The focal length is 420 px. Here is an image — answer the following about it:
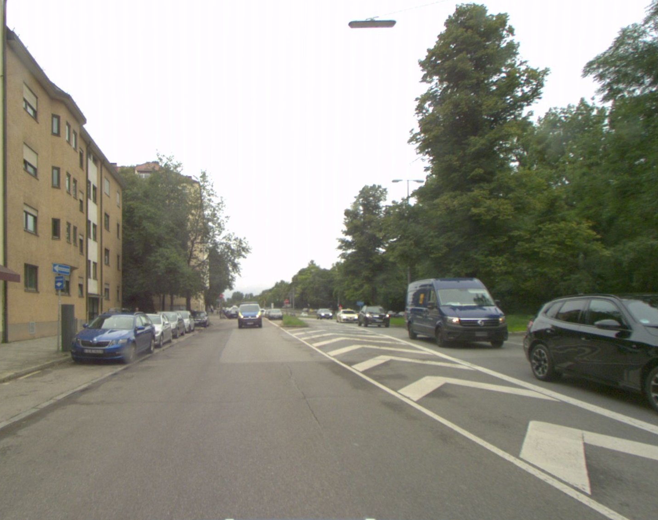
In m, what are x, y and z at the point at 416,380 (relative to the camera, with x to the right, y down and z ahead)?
(1.81, 2.66, 9.55)

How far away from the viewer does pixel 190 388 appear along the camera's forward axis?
8.22 m

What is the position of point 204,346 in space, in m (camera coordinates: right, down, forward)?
(-5.45, 3.77, 17.35)

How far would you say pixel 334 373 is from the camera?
1037 centimetres

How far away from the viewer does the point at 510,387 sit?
9026 millimetres

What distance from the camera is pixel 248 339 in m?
21.2

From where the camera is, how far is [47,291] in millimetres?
18397

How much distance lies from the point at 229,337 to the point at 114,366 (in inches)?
460

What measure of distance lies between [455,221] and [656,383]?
23.8 meters

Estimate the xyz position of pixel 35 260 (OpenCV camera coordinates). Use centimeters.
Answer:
(-1381, -15, 1731)

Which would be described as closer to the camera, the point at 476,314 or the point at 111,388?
the point at 111,388

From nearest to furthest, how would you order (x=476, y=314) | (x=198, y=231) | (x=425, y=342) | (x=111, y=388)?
(x=111, y=388)
(x=476, y=314)
(x=425, y=342)
(x=198, y=231)

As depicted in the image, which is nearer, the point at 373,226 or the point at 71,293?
the point at 71,293

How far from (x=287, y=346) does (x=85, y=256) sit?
16252 millimetres

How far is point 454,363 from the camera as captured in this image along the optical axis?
1262 cm

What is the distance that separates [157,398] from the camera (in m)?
7.19

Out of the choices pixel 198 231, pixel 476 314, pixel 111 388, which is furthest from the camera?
pixel 198 231

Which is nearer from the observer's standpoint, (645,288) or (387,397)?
(387,397)

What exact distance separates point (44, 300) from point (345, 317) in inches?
1238

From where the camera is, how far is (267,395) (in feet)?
25.3

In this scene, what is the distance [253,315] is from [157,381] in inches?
922

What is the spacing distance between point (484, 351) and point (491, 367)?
12.1 feet

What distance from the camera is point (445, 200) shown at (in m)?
29.4
